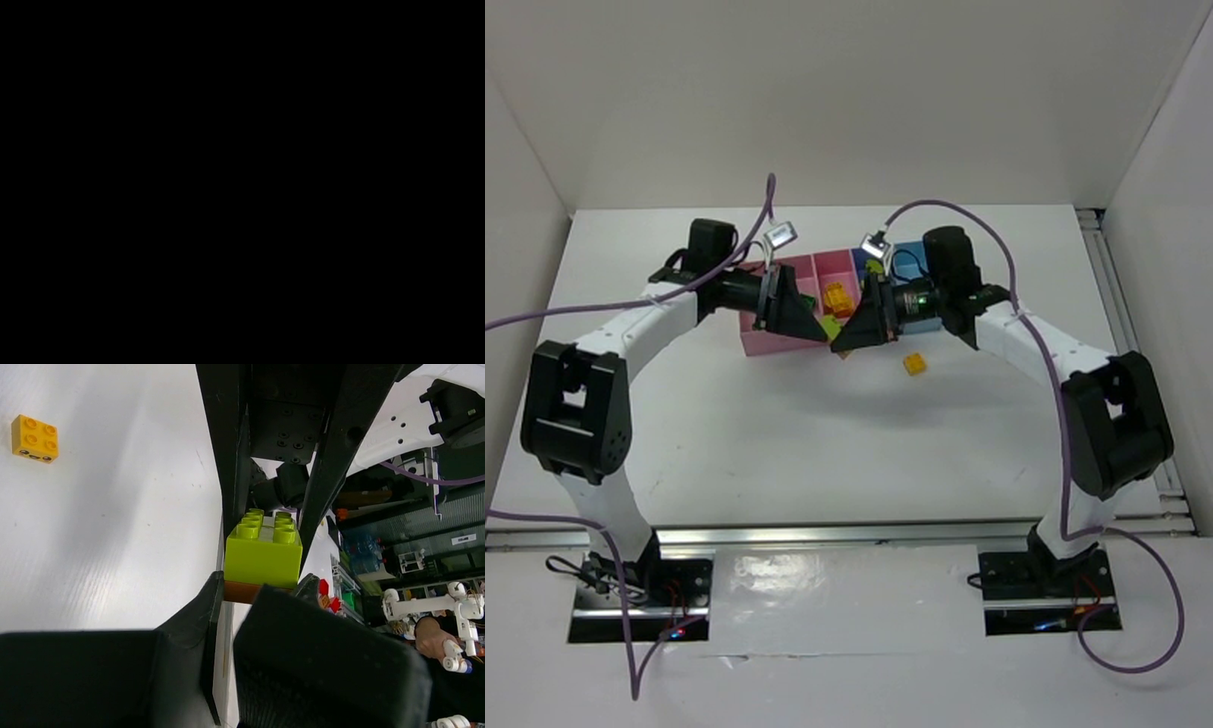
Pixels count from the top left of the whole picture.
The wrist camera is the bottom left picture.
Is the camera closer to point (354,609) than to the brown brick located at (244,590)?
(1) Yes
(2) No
(2)
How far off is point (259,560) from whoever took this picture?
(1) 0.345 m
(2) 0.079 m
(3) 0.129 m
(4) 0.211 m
(3)
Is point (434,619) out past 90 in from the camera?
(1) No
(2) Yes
(1)
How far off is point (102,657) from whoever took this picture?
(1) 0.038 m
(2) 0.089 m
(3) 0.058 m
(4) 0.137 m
(1)
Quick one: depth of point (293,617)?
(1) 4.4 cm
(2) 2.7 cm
(1)
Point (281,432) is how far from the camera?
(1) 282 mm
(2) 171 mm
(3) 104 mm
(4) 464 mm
(2)
